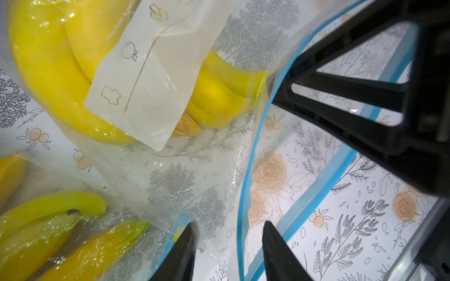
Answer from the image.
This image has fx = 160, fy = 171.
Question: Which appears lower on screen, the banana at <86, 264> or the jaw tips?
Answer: the banana at <86, 264>

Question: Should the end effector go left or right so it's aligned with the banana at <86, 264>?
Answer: left

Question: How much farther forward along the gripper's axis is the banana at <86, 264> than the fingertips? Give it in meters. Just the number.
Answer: 0.006

